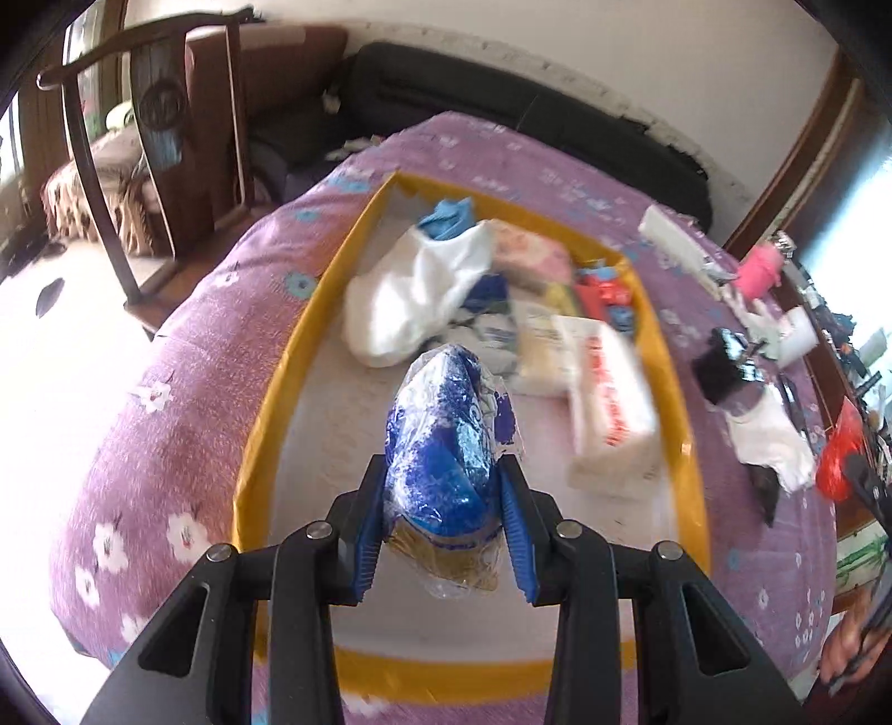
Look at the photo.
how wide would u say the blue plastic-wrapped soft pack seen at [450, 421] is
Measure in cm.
roughly 3.2 centimeters
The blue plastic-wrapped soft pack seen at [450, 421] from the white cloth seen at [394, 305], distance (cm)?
roughly 9.1 centimeters
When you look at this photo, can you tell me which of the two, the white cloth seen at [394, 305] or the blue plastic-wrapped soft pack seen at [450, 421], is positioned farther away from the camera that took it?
the white cloth
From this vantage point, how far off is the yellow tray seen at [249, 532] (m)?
roughly 0.098 meters
